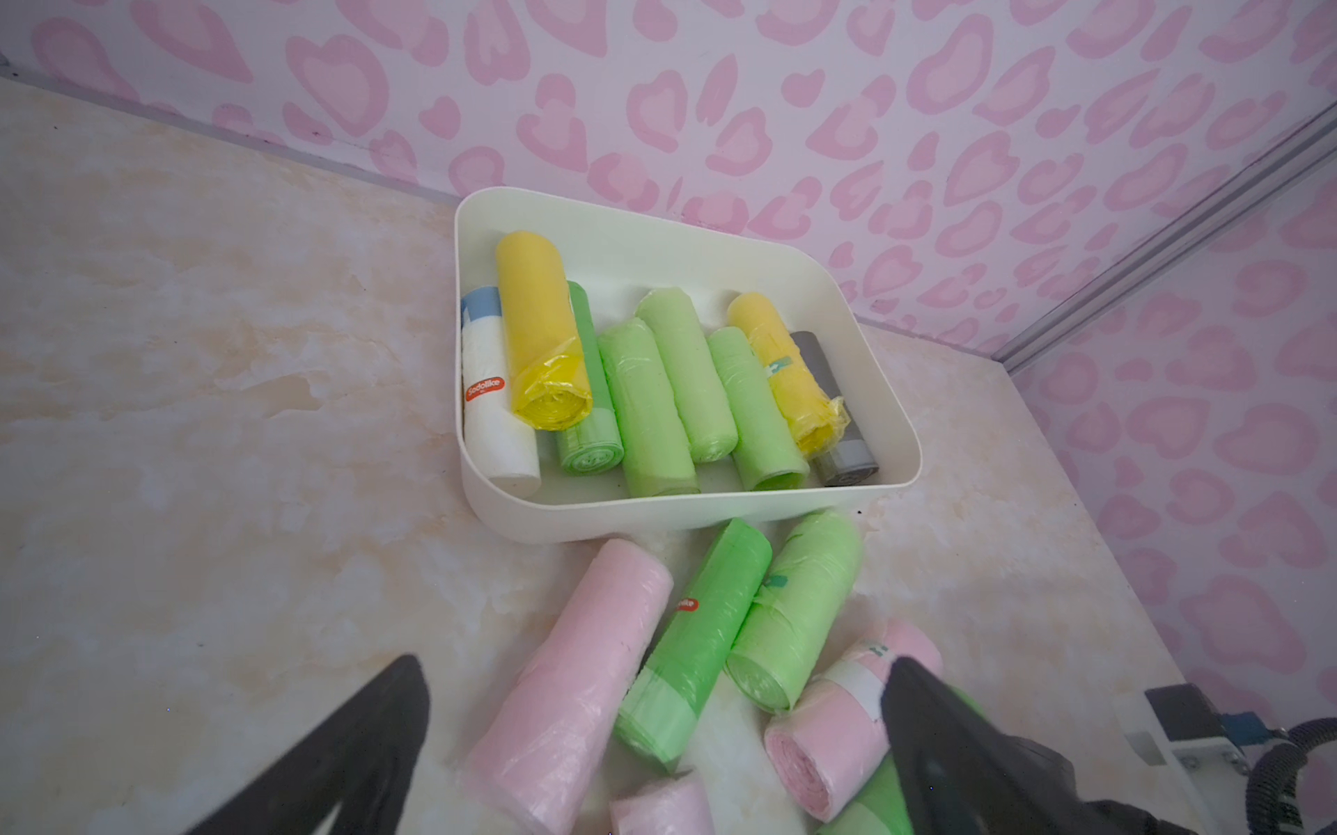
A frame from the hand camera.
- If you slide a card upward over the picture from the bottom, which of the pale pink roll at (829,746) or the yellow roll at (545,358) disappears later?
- the yellow roll
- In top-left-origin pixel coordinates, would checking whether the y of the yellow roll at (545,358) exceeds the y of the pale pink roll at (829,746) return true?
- no
